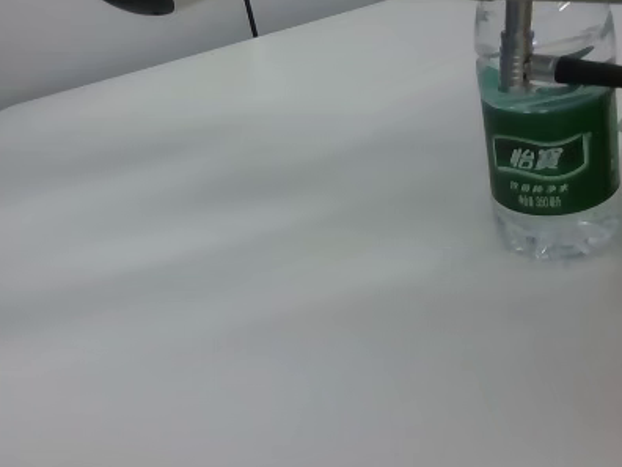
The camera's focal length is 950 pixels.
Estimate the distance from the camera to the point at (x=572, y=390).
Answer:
383 millimeters.
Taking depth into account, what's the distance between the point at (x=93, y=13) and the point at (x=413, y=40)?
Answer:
268 millimeters.
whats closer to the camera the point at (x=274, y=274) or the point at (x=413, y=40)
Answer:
The point at (x=274, y=274).
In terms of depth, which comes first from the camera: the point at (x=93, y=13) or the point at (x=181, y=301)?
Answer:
The point at (x=181, y=301).
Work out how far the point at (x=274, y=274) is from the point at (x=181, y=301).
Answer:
50 millimeters.
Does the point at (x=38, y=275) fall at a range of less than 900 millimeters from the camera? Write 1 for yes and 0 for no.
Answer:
1
